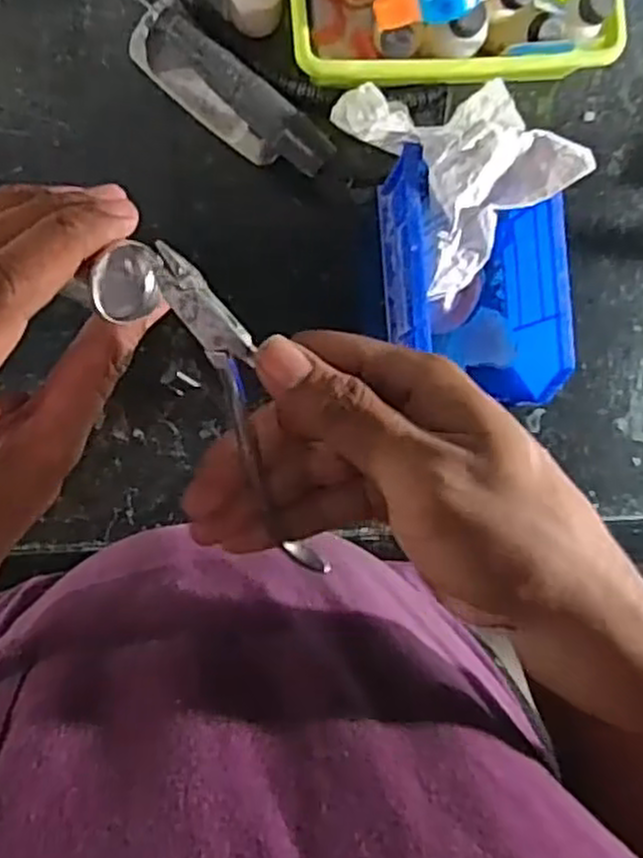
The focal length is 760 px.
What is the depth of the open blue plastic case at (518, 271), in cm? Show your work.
Edge pixels: (405, 146), (546, 404)
True size ≈ 20.0 cm
Size in pixels = √((546 - 405)² + (404 - 146)²) = 294 px
Depth = focal length · true size / size in pixels = 760 · 20.0 / 294 = 51.7 cm
